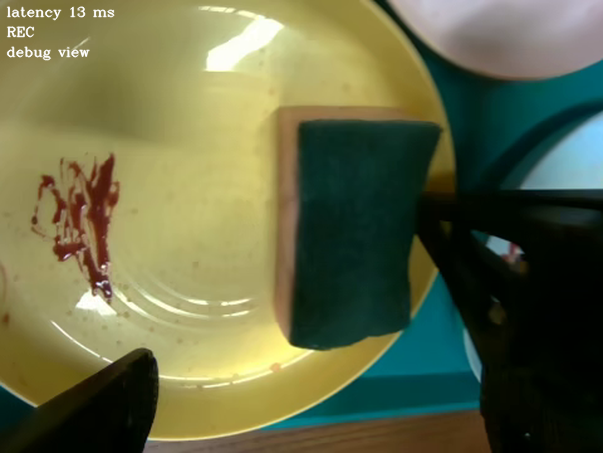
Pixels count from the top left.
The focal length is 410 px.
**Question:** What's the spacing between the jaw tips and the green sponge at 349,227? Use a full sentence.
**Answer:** From the fingertips, the distance to the green sponge at 349,227 comes to 6.6 centimetres.

